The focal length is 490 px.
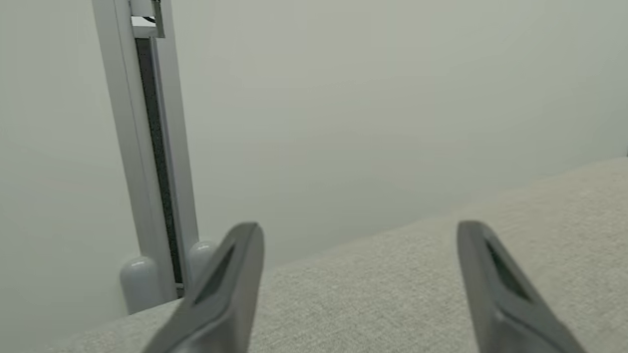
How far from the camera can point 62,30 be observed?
0.471m

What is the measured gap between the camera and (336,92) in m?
0.623

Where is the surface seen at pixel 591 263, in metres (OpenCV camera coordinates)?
(0.182, 0.057, 0.295)

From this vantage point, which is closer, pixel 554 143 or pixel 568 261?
pixel 568 261

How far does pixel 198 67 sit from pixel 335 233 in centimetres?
29.0

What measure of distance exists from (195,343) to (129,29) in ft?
1.592

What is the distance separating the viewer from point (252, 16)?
546 millimetres

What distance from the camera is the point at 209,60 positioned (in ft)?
1.772

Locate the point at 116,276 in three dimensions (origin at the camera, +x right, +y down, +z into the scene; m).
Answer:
(-0.214, 0.111, 0.559)

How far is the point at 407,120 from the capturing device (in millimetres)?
691

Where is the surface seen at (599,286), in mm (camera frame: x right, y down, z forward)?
(170, 65, 267)

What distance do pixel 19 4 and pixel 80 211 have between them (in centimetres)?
19.8

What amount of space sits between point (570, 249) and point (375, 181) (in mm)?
393

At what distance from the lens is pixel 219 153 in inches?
22.64

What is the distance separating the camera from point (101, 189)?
528 mm

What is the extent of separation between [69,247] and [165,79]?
200mm

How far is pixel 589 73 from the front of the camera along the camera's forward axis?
2.846 feet

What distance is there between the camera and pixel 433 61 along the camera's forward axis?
0.683 metres

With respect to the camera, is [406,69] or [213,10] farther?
[406,69]

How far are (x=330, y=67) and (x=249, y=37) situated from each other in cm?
10.8

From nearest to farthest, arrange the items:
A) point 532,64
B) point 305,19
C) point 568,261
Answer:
1. point 568,261
2. point 305,19
3. point 532,64

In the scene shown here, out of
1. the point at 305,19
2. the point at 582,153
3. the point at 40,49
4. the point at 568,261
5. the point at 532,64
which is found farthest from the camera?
the point at 582,153

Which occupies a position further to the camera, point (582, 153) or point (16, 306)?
point (582, 153)
